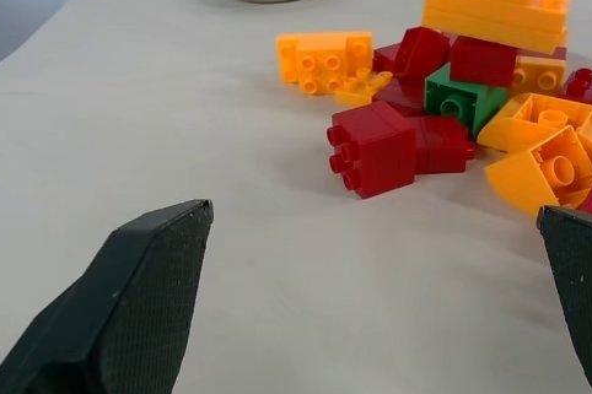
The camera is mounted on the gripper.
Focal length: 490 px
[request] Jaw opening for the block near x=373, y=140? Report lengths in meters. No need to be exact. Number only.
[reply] 0.04
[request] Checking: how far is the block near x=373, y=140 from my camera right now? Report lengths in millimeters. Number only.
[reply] 213
